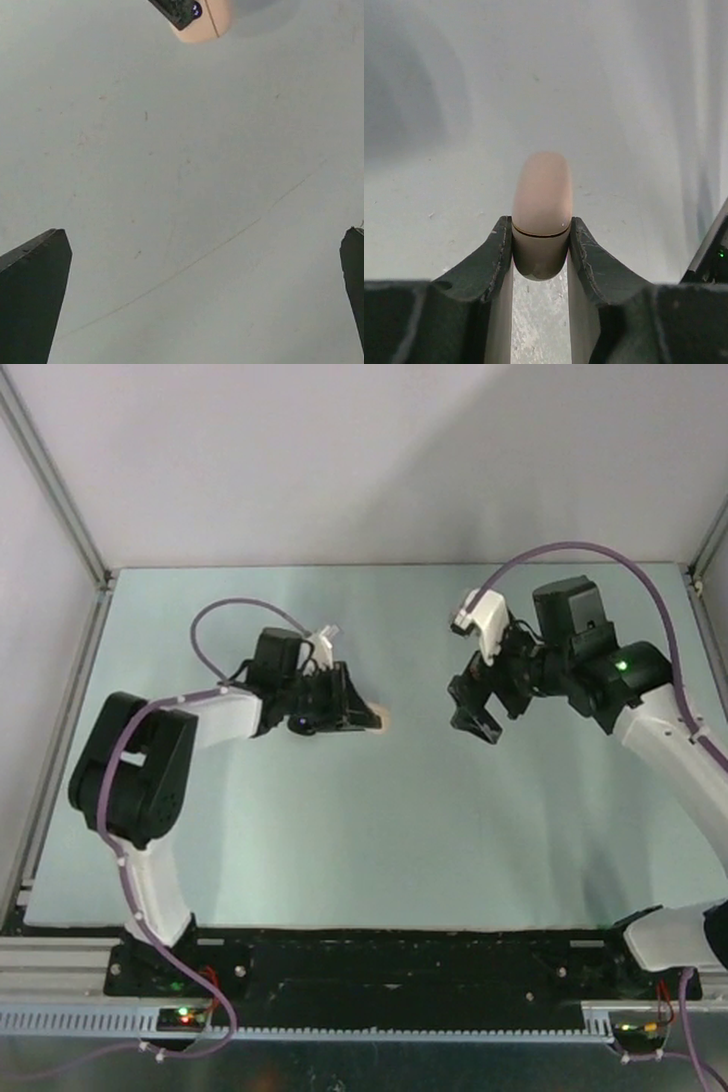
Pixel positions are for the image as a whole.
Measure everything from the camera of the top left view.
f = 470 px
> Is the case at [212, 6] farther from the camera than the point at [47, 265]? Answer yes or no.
Yes
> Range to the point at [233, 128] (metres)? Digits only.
0.377
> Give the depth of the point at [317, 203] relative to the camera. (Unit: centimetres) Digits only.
37.4
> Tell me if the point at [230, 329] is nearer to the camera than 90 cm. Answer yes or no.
Yes
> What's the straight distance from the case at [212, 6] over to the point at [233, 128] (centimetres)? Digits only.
10.3
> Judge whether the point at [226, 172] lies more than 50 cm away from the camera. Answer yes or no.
No
